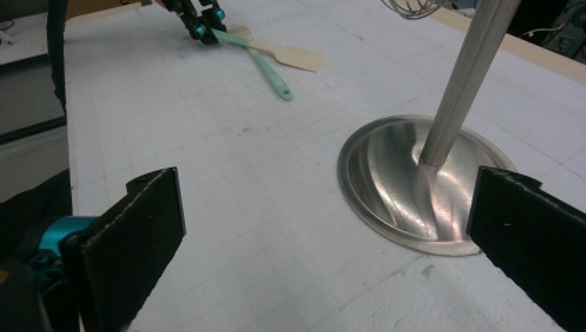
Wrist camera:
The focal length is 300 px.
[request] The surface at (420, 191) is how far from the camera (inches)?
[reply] 9.2 inches
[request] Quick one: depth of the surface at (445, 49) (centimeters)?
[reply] 38.9 centimeters
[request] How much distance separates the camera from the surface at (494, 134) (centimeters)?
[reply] 28.0 centimeters
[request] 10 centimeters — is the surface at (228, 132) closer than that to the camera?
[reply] no
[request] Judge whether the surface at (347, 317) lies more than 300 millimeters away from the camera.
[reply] no
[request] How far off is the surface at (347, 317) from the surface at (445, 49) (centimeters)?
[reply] 36.0 centimeters
